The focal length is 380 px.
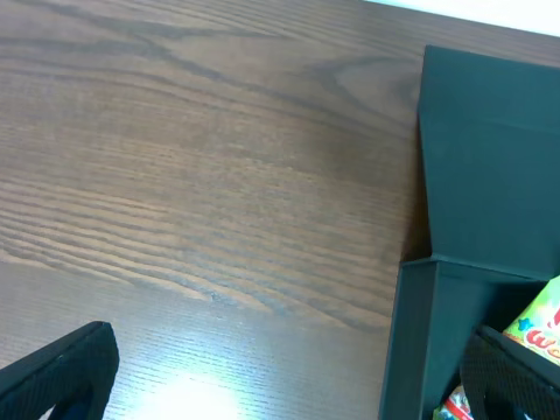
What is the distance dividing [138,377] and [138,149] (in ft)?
0.718

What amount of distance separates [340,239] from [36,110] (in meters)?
0.340

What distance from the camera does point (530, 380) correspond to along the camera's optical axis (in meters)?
0.068

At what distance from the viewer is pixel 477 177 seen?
35.4 cm

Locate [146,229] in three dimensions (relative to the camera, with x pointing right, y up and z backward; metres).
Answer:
(-0.130, -0.019, -0.372)

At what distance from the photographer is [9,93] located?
0.398m

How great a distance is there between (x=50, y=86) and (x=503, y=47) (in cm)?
49.4

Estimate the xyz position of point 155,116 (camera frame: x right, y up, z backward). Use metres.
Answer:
(-0.129, 0.097, -0.395)

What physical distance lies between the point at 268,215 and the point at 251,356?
134 mm

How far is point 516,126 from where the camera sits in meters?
0.396

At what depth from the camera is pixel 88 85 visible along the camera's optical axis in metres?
0.401

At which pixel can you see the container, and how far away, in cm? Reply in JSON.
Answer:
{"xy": [517, 175], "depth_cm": 35.9}

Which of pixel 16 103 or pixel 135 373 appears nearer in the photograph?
pixel 135 373

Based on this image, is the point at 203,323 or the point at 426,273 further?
the point at 203,323

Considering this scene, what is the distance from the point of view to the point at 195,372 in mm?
348

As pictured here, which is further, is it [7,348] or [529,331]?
[7,348]

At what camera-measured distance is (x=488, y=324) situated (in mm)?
357

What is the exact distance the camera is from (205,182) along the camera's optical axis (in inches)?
15.02
